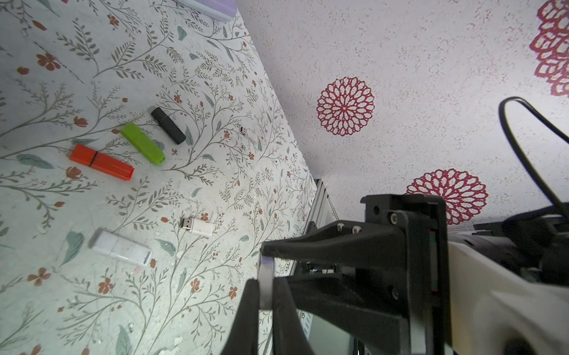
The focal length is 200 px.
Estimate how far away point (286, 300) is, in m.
0.075
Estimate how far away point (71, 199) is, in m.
0.189
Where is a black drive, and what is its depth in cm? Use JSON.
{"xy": [168, 125], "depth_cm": 27.9}
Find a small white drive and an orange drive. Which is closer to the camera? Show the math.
Small white drive: pixel (197, 225), depth ≈ 27.8 cm
Orange drive: pixel (101, 162), depth ≈ 20.9 cm
Comparison: 20.9 < 27.8
Answer: orange drive
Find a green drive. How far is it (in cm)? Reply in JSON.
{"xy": [142, 143], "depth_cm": 24.6}
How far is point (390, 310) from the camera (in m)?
0.109
